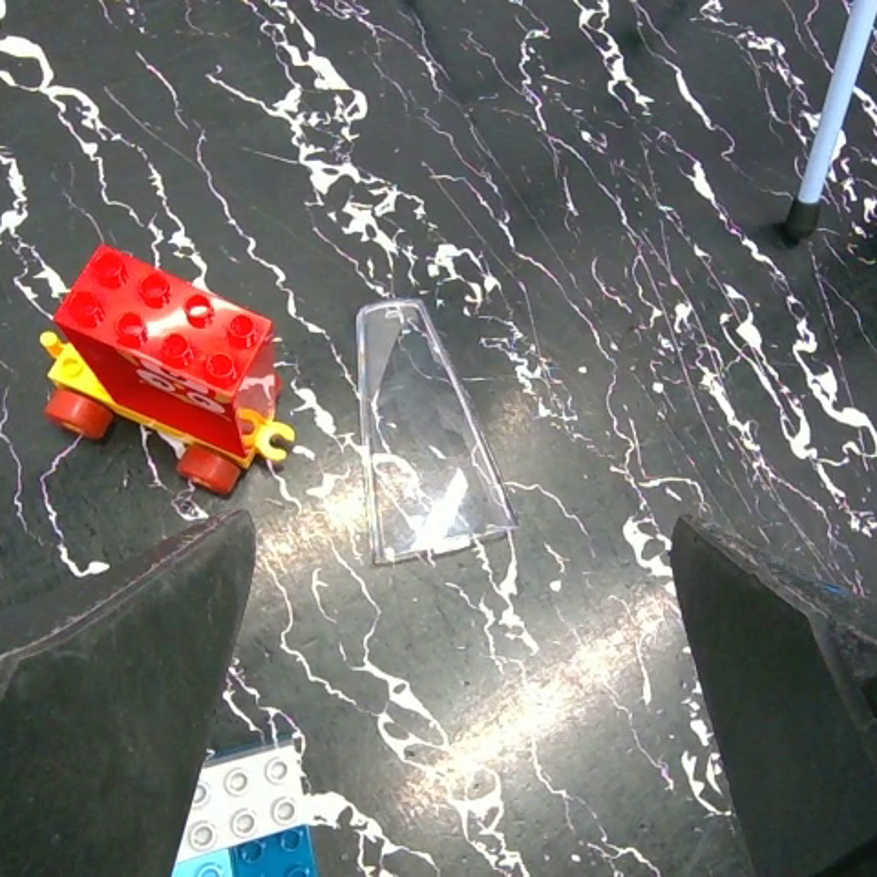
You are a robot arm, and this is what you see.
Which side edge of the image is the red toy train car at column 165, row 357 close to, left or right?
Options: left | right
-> left
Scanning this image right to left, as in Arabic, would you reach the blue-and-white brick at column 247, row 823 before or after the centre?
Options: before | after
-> after
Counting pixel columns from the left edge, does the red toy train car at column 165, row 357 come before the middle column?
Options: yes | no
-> yes
